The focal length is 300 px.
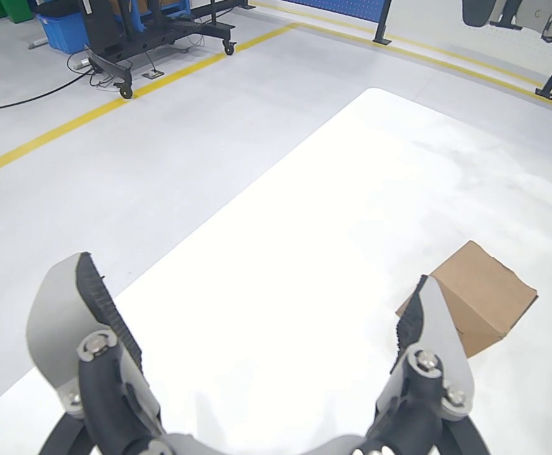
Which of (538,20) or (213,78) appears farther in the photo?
(213,78)

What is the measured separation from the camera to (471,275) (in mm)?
289

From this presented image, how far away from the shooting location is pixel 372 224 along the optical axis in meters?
0.436

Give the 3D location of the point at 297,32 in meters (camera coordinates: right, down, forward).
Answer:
(0.198, -1.825, 2.981)

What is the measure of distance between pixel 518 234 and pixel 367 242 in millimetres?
254

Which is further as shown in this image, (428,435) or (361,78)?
(361,78)

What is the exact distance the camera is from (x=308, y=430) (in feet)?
0.805

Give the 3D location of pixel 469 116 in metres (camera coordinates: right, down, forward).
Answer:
(1.272, -0.728, 2.042)

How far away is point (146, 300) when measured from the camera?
31.5cm

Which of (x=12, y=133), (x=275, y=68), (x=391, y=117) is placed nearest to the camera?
(x=391, y=117)

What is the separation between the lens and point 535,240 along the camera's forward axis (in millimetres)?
456

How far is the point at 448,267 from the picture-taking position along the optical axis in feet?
0.958

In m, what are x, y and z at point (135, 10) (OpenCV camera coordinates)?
(-1.005, -1.549, 2.202)

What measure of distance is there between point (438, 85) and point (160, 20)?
2094 millimetres

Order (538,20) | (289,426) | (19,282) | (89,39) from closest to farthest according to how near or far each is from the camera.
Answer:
(289,426) → (538,20) → (19,282) → (89,39)

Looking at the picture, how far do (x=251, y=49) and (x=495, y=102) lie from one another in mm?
1914

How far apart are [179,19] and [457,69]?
7.445 feet

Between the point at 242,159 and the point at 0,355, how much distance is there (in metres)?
1.236

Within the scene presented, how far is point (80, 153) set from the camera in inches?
59.14

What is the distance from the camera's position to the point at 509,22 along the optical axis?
1.239 feet

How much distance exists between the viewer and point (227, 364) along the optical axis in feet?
0.909

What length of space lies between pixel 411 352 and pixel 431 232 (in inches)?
15.89

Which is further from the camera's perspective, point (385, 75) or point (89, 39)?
point (385, 75)
